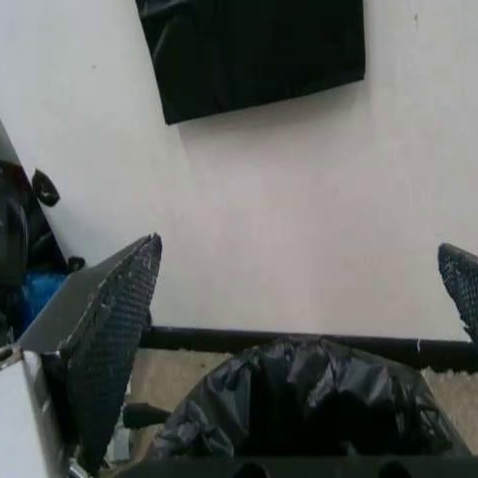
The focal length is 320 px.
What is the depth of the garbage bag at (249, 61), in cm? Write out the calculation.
True size ≈ 30.8 cm
Edge pixels: (152, 61), (364, 61)
Apparent size = 364 − 152 = 212 px
Distance from the camera = focal length × true size / apparent size = 320 × 30.8 / 212 = 46.5 cm
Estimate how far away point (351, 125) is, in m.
0.461
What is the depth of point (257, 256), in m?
0.610
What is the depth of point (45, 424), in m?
0.062
